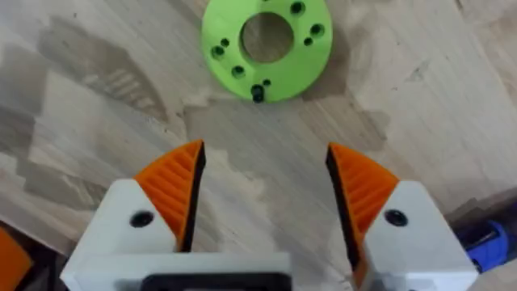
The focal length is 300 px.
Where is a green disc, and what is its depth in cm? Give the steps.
Position in the image: (264, 82)
Edges: (203, 51), (329, 51)
Apparent size = 329 - 203 = 126 px
Actual size ≈ 8.7 cm
Depth = focal length × actual size / apparent size = 300 × 8.7 / 126 = 20.7 cm
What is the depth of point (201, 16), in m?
0.21
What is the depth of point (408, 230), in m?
0.09
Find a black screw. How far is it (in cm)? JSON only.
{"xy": [396, 217], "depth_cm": 10.2}
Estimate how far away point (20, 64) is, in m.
0.23
